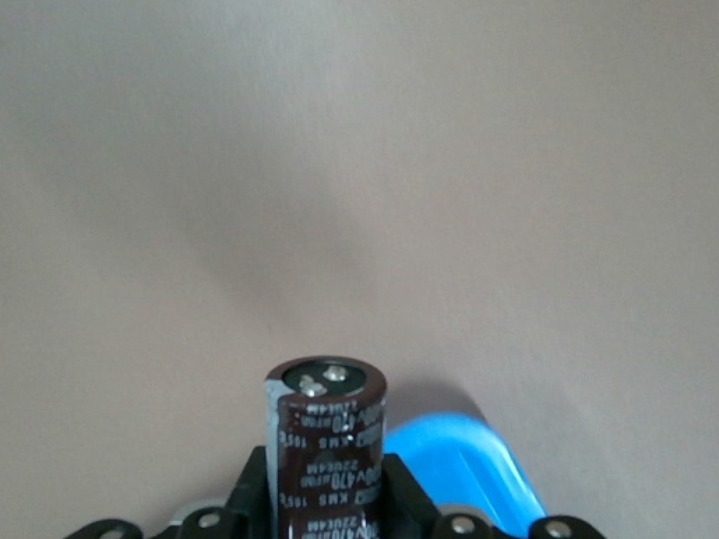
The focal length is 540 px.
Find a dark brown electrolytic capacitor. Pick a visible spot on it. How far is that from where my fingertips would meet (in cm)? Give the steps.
Where the fingertips would meet: pixel (329, 496), depth: about 16.4 cm
Dark brown electrolytic capacitor: pixel (328, 468), depth: about 12.4 cm
Forward = object depth - fingertip depth = 12.4 - 16.4 = -4.0 cm
Right of the fingertips: about 0.2 cm
Down from the fingertips: about -2.2 cm
Total distance = sqrt(forward^2 + right^2 + down^2) = sqrt((-4.0)^2 + 0.2^2 + (-2.2)^2) = 4.6 cm
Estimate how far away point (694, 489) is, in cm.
29.4
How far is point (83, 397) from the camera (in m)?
0.308
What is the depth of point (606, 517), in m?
0.298
